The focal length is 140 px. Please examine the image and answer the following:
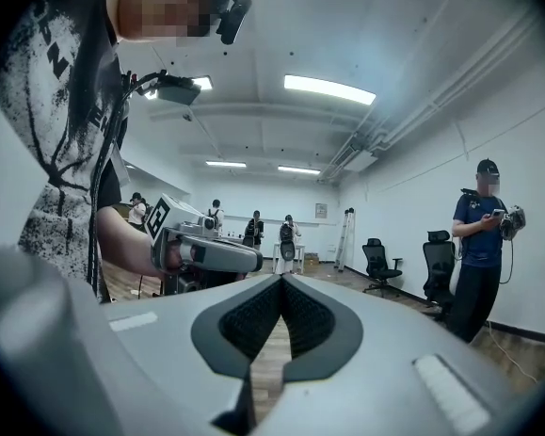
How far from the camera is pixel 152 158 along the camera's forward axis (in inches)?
124.15

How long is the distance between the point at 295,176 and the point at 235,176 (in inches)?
87.43

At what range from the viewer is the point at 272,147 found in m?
3.78

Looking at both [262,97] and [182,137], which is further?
[182,137]

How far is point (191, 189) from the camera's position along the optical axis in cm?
492.8

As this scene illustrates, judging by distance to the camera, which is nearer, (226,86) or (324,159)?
(226,86)

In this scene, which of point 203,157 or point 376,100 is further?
point 203,157

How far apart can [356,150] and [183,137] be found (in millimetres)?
4572

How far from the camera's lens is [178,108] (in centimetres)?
232.5

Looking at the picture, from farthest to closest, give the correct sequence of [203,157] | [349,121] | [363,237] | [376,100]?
[203,157]
[363,237]
[349,121]
[376,100]

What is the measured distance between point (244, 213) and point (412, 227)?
478.0cm

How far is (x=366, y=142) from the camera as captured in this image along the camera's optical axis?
2443 millimetres

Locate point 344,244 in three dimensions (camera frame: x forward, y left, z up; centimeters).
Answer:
(407.4, -219.3, -84.1)

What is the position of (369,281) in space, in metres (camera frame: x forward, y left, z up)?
(2.876, -2.296, -1.563)

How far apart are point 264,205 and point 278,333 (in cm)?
418.3

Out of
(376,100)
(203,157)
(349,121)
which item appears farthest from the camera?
(203,157)

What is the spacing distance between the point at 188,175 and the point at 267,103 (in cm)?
391.5

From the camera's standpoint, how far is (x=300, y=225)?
5.14 metres

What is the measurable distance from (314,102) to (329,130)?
0.83m

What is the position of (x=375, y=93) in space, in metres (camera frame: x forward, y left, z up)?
(1.149, -1.280, 1.554)

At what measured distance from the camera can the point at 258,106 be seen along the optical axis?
2.43 m

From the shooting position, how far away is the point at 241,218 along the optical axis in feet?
16.75

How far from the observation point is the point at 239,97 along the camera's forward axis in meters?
2.24
